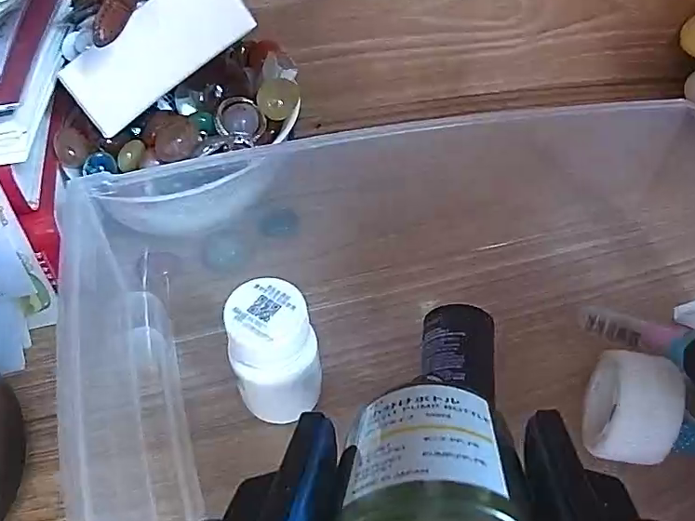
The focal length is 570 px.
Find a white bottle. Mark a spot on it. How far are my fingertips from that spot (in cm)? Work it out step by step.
Where the fingertips would meet: at (431, 433), depth ≈ 13.1 cm
White bottle: at (270, 335), depth ≈ 15.9 cm
Forward = object depth - fingertip depth = 15.9 - 13.1 = 2.8 cm
Right of the fingertips ≈ -4.6 cm
Down from the fingertips ≈ -2.0 cm
Distance = sqrt(forward^2 + right^2 + down^2) = sqrt(2.8^2 + (-4.6)^2 + (-2.0)^2) = 5.7 cm
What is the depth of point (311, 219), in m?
0.212
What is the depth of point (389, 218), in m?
0.227
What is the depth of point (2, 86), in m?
0.130
